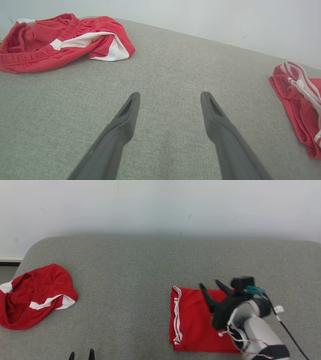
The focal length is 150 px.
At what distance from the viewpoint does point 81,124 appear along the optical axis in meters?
0.180

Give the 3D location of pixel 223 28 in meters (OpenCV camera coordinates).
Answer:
(0.254, -0.251, 0.596)

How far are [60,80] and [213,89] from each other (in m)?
0.234

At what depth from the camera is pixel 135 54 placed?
292mm

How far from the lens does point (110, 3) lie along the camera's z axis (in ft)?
1.990

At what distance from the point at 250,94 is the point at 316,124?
10.2 cm

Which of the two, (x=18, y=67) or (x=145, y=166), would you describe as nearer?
(x=145, y=166)

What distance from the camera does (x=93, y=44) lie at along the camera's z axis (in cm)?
24.8

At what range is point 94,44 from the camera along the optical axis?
0.814 feet

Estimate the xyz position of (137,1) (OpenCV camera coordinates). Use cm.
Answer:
(-9.0, -34.4, 58.8)

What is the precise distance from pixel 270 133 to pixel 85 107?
255mm

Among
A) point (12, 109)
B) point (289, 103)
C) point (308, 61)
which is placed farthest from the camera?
point (308, 61)

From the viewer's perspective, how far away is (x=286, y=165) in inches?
6.86

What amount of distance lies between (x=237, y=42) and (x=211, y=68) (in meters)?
0.428

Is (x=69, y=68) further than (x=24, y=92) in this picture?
Yes

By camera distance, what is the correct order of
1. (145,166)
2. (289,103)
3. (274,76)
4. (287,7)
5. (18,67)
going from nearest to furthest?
(145,166)
(18,67)
(289,103)
(274,76)
(287,7)

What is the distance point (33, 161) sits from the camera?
0.148 m

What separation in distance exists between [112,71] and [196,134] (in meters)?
0.161

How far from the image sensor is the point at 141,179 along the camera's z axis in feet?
0.496

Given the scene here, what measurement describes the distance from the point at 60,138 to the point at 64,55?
136mm

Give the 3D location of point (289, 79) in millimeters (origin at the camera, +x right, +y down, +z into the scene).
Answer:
(232, -20, 253)

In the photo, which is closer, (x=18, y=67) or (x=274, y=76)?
(x=18, y=67)
